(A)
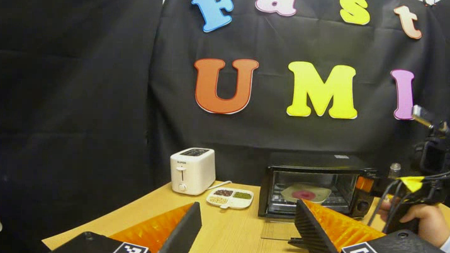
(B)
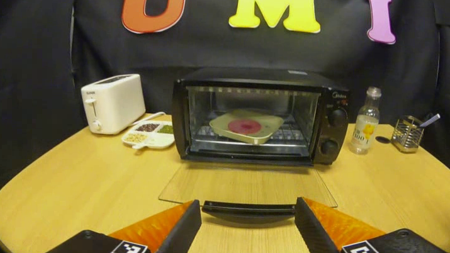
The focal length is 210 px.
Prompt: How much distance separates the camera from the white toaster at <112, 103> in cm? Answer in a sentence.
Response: The camera sees the white toaster at <112, 103> at a depth of 48.3 cm.

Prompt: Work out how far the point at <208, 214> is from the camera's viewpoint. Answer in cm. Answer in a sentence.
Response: The camera sees the point at <208, 214> at a depth of 27.9 cm.

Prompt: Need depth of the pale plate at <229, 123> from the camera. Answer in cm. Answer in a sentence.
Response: The estimated depth of the pale plate at <229, 123> from the camera is 46.5 cm.

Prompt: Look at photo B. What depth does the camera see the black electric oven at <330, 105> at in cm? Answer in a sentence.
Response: From where the picture was taken, the black electric oven at <330, 105> is about 31.5 cm away.

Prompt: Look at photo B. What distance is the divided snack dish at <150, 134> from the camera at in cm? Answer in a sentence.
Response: Relative to the camera, the divided snack dish at <150, 134> sits at a depth of 50.3 cm.

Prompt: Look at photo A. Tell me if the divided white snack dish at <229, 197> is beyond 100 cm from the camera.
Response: no

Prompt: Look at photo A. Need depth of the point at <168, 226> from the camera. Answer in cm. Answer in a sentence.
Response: Looking through the camera, the point at <168, 226> is about 10.9 cm away.

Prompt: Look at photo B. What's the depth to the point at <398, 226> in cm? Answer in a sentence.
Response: The point at <398, 226> sits 18.9 cm from the camera.

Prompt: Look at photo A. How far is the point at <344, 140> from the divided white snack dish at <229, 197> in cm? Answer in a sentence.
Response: The divided white snack dish at <229, 197> lies at a distance from the point at <344, 140> of about 55.8 cm.

